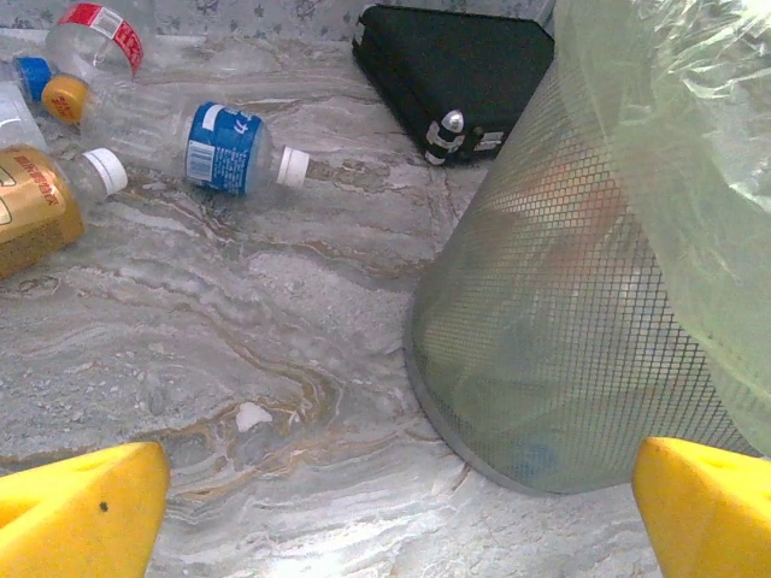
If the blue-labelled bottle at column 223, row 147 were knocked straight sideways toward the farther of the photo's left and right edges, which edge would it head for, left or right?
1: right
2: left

1

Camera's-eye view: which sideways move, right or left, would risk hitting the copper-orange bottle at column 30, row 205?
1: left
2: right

1

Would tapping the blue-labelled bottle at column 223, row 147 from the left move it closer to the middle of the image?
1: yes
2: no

1

